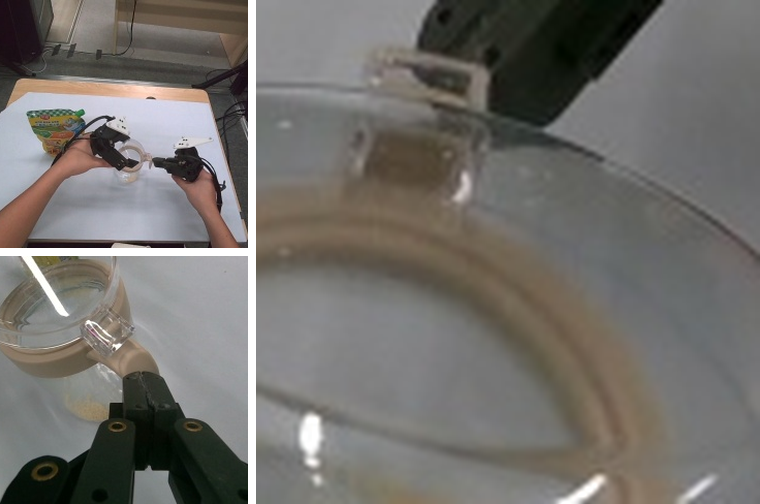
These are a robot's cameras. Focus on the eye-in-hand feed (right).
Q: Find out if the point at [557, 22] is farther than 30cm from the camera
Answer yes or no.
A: no
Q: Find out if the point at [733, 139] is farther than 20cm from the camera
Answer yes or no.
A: yes
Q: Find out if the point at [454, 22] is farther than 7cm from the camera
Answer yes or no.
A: yes
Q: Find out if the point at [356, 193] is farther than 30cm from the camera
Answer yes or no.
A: no
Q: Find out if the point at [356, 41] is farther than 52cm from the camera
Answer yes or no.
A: no
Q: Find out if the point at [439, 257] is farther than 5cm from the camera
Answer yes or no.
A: yes
